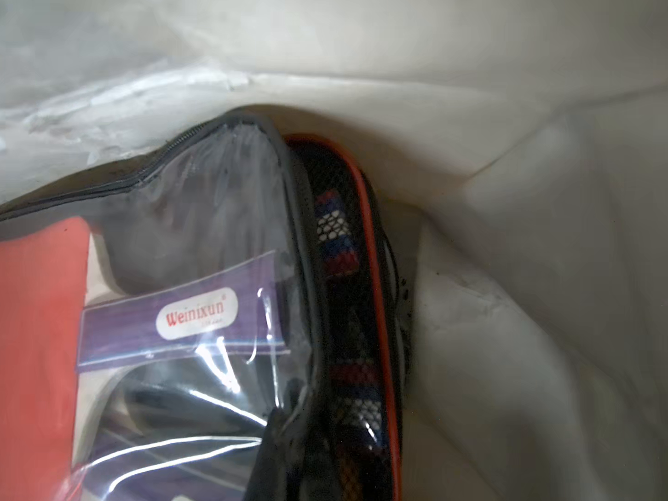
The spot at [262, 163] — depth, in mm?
Around 94 mm

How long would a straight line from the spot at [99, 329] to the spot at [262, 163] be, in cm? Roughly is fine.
Around 9 cm

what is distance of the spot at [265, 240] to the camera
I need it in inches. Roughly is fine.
Around 4 in

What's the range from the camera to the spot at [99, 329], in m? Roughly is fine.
Around 0.11 m

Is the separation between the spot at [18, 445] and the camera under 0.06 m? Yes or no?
No

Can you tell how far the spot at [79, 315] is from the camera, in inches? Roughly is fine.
Around 4 in

